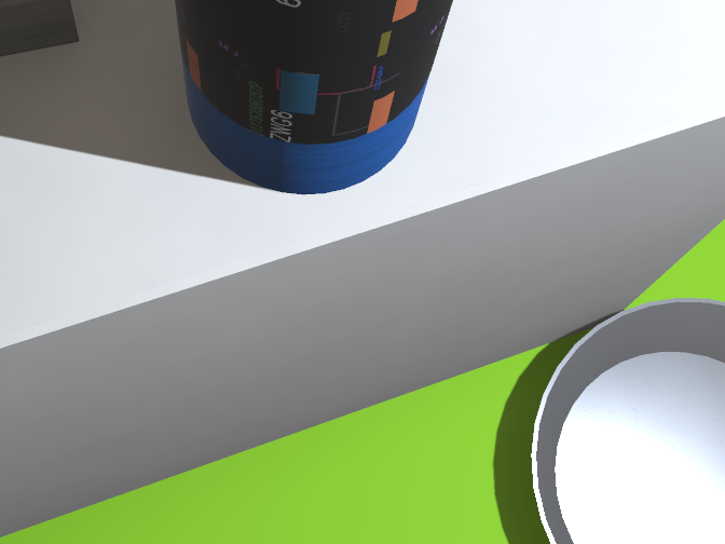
camera depth of point [291, 403]: 60.0 cm
point [589, 464] to point [400, 267] straight line: 33.9 cm
point [589, 464] depth: 70.5 cm
estimated 3D distance, point [291, 403] to point [367, 221]: 25.2 cm
point [264, 141] distance from viewpoint: 33.7 cm
